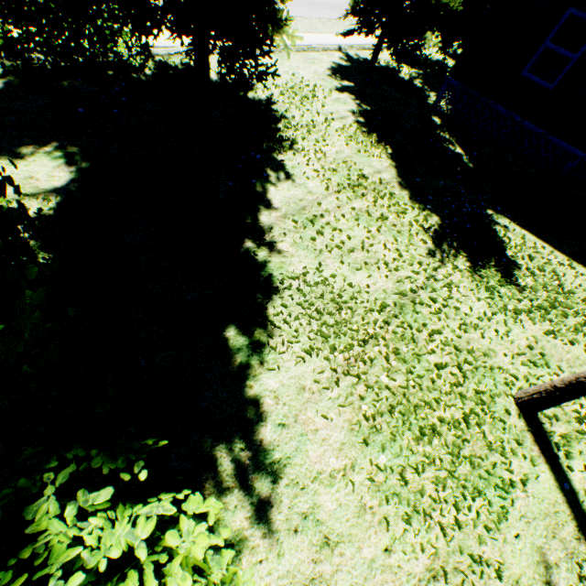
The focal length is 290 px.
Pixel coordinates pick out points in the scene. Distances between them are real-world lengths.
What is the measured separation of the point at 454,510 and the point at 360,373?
179 cm

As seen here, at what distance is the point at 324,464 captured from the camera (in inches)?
130

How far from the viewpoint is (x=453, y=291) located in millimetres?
5504

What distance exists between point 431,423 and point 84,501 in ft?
12.6

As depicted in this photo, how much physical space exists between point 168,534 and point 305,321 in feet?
10.7

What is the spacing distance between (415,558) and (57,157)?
24.9 feet

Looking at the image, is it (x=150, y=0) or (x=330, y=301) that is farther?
(x=150, y=0)

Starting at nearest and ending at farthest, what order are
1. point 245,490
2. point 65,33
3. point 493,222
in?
point 245,490 → point 65,33 → point 493,222

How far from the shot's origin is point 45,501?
110 cm

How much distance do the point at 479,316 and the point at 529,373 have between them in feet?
3.68

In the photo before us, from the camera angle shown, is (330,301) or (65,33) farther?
(65,33)

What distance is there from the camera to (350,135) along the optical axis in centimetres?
827

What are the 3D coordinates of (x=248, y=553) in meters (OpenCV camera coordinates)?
(-0.41, 2.41, 2.71)

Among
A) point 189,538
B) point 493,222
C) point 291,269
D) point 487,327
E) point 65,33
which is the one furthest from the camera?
point 493,222

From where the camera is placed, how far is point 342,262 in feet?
16.9

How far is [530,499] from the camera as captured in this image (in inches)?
143

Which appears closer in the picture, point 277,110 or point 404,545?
point 404,545

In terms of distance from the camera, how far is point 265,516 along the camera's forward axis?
2.89 meters

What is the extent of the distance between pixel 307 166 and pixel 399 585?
7021 mm

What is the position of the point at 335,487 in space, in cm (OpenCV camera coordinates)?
(46, 212, 319)

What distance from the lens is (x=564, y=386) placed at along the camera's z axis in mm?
3797

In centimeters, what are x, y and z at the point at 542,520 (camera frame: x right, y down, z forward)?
(299, 273, 351)

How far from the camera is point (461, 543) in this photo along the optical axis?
3.17 m
